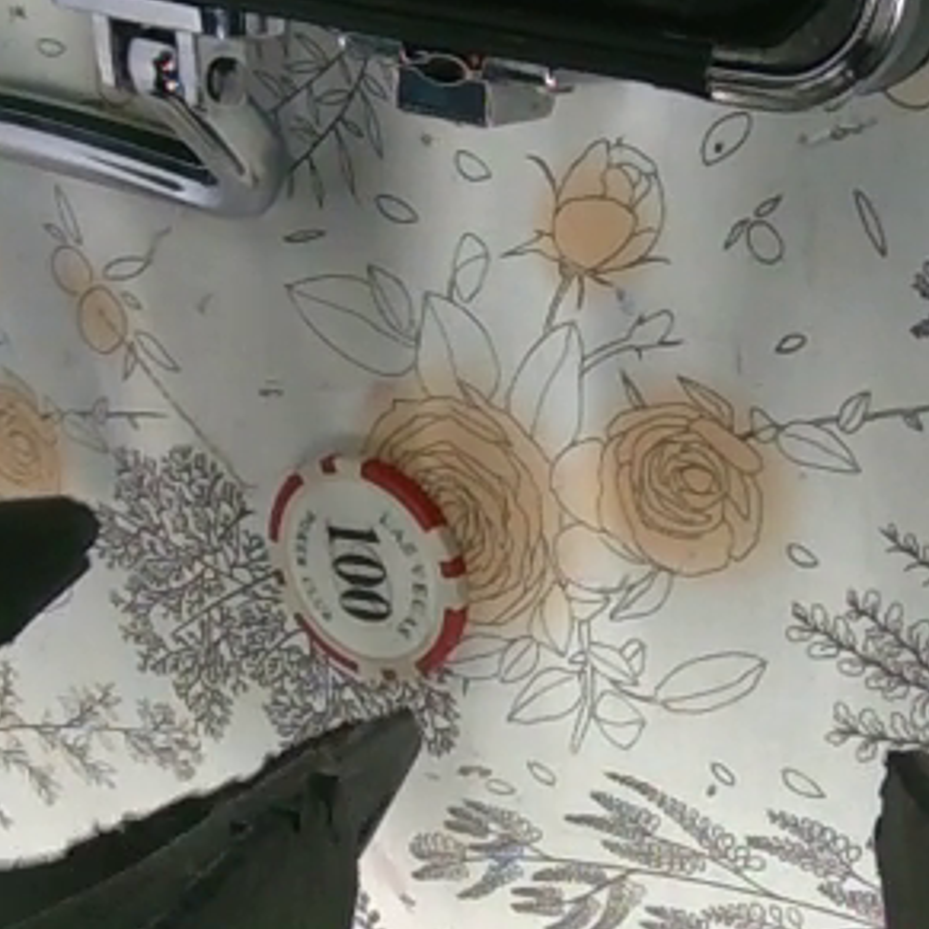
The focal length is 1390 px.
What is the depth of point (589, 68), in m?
0.143
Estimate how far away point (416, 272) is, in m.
0.207
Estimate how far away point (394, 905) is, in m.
0.267
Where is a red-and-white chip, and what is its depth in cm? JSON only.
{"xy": [359, 534], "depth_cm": 23.3}
